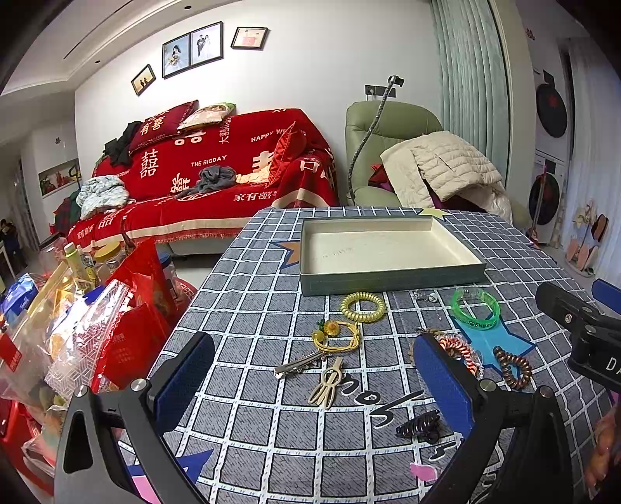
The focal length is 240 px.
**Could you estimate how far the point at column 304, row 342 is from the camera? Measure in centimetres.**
25.2 cm

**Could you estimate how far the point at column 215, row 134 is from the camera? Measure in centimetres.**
153.0 cm

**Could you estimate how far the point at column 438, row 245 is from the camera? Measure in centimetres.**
43.0 cm

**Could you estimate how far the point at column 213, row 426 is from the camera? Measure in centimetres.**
16.2 cm

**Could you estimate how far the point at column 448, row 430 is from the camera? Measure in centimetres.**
14.4 cm

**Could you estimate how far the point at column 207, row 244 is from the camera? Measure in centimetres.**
128.8 cm

